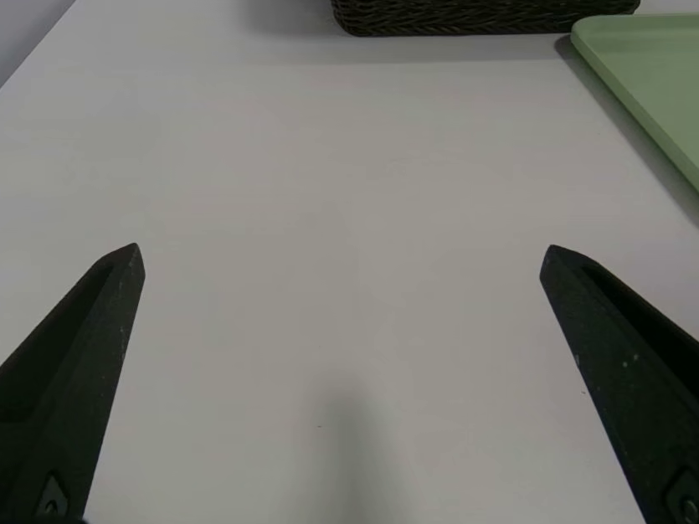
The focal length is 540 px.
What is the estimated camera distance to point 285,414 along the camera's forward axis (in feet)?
0.637

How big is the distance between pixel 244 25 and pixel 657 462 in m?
0.457

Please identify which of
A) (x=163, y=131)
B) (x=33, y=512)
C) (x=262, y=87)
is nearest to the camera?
(x=33, y=512)

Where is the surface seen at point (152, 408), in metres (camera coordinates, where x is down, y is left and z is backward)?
(0.055, 0.073, -0.193)

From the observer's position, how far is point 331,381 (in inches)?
8.08

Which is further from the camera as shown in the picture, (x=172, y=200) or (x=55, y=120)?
(x=55, y=120)

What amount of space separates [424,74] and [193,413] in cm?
29.7

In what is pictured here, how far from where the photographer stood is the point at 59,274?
24.0cm

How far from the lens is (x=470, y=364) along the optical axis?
0.213 m

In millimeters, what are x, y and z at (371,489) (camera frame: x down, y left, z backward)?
(74, -7, -176)

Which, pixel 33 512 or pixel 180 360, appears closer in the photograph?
pixel 33 512

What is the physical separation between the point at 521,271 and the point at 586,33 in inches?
10.45

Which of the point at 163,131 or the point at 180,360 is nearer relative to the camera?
the point at 180,360

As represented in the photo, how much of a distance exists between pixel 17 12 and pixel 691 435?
52.1 centimetres

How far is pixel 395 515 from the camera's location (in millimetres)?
170

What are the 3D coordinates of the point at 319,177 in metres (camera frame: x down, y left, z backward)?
(-0.046, 0.017, -0.300)

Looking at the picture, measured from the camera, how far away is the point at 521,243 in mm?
266

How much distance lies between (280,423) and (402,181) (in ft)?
0.518

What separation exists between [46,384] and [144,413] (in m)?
0.127

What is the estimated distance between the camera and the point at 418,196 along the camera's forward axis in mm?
291

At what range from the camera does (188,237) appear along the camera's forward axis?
261 millimetres

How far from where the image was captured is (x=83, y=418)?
0.262ft

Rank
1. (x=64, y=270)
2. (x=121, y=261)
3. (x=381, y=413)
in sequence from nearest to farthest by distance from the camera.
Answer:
1. (x=121, y=261)
2. (x=381, y=413)
3. (x=64, y=270)
